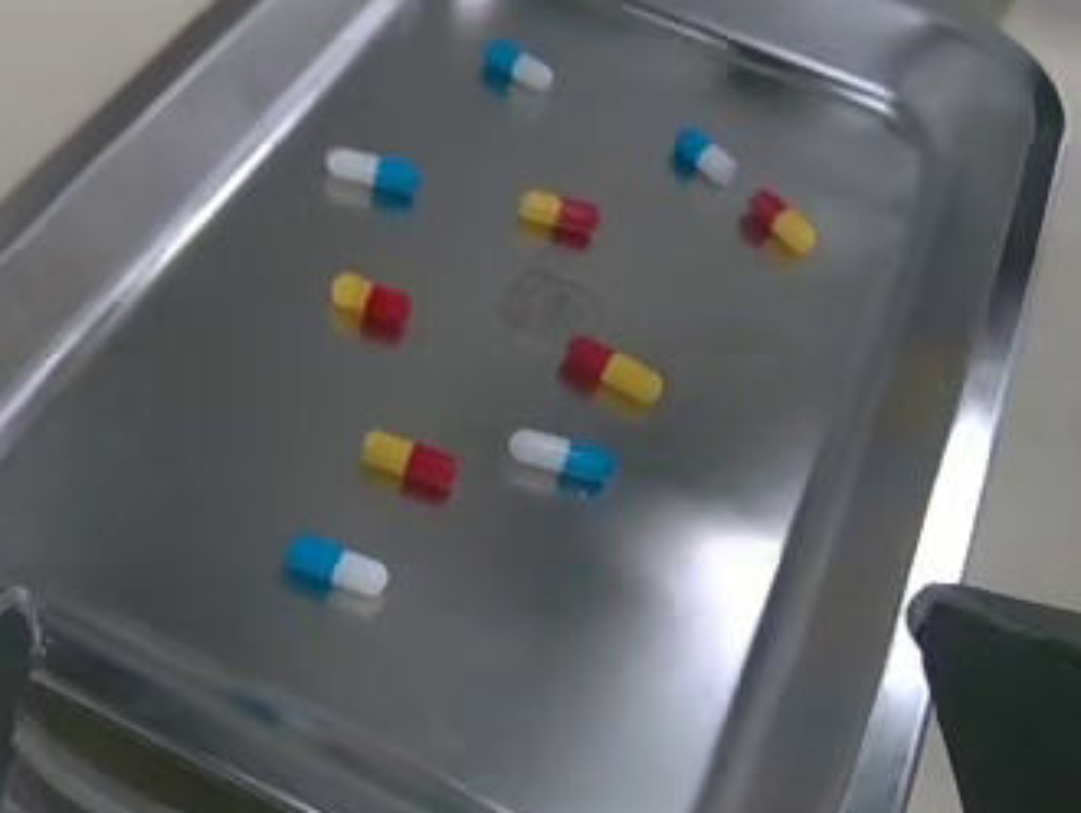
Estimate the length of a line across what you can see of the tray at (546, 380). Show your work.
Actual size ≈ 20.5 cm
Opposite edges: (68, 148), (949, 575)
Size in the image = √((949 - 68)² + (575 - 148)²) = 979 px
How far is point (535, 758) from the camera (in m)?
0.235
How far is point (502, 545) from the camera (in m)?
0.264
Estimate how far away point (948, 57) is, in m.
0.365
